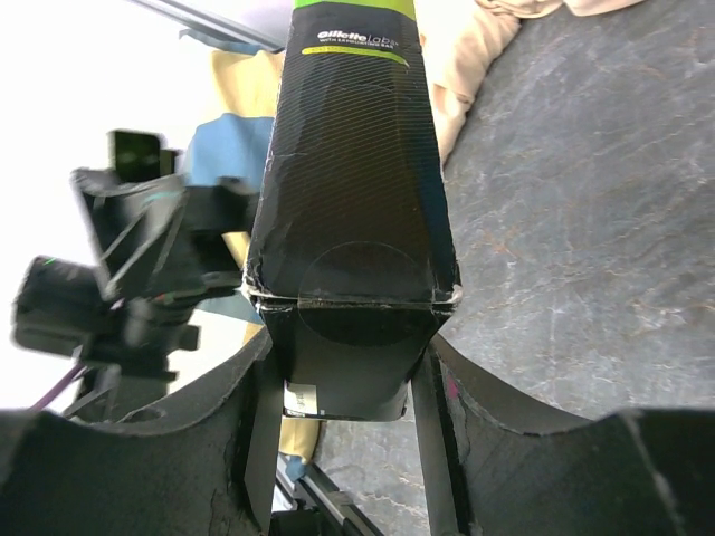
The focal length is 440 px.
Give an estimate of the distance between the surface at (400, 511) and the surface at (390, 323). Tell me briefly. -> As the crow flies, the surface at (400, 511) to the surface at (390, 323) is 41.1 centimetres.
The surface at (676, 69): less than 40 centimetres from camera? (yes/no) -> yes
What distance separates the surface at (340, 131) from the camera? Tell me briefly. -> The surface at (340, 131) is at a depth of 11.2 centimetres.
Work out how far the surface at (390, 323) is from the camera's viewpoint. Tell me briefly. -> From the lens, the surface at (390, 323) is about 9.6 centimetres away.
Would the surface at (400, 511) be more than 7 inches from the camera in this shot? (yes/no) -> yes
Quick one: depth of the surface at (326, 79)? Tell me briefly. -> The range from the camera to the surface at (326, 79) is 12.1 centimetres.
